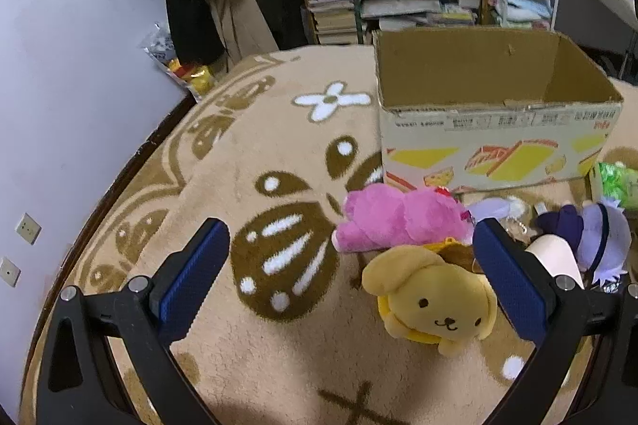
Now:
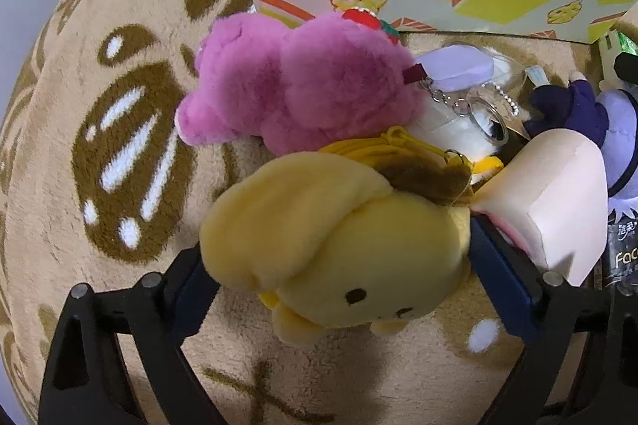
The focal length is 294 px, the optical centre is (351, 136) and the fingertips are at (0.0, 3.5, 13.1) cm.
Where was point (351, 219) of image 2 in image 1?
[422, 269]
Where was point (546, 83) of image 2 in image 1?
[545, 211]
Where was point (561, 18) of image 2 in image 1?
[555, 168]
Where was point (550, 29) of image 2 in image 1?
[550, 176]
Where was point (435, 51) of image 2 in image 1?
[477, 203]
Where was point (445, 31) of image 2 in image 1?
[484, 190]
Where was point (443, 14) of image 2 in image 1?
[482, 181]
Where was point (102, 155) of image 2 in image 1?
[265, 252]
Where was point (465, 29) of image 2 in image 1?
[496, 187]
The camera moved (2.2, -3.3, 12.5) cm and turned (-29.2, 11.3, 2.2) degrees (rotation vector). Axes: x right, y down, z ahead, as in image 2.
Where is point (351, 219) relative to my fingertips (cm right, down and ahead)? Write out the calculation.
In image 1: (422, 269)
Lens distortion: too large to triangulate
Depth ≈ 7.9 cm
Right of the camera = (x - centre x) · depth / focal length = (351 - 351) · 7.9 / 294 = 0.0 cm
Down from the camera = (y - centre y) · depth / focal length = (219 - 136) · 7.9 / 294 = 2.2 cm
Offset = (right, down, depth) - fingertips = (0.0, 2.2, 7.9) - (0.0, 3.5, 13.1) = (0.0, -1.3, -5.2) cm
Is that point where the fingertips would close? no
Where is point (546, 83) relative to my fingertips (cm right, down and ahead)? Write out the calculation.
In image 1: (545, 211)
Lens distortion: too large to triangulate
Depth ≈ 14.7 cm
Right of the camera ≈ 11.8 cm
Down from the camera ≈ -3.2 cm
Offset = (right, down, depth) - fingertips = (11.8, -3.2, 14.7) - (0.0, 3.5, 13.1) = (11.8, -6.7, 1.6) cm
Is that point where the fingertips would close? no
